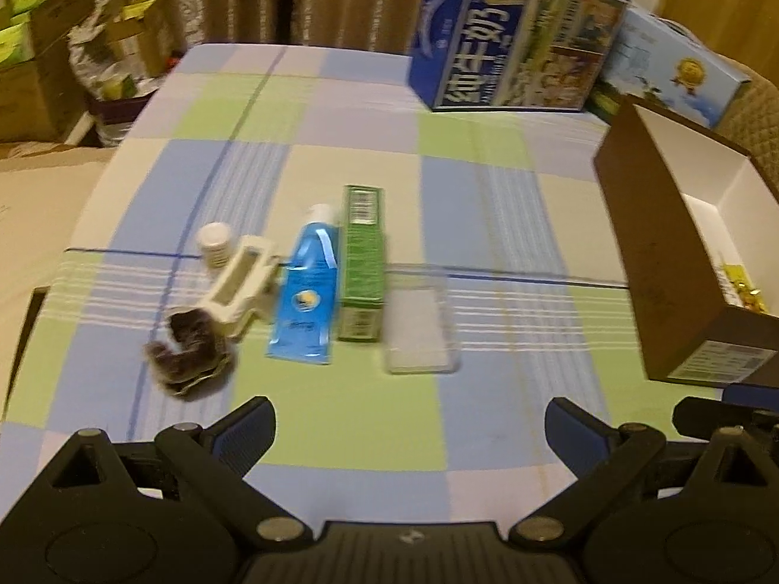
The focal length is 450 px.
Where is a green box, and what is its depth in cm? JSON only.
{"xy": [360, 227], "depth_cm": 33.0}
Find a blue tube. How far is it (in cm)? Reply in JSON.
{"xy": [308, 299], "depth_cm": 34.0}
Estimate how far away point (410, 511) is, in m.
0.263
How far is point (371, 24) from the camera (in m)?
1.351
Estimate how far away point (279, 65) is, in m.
0.575
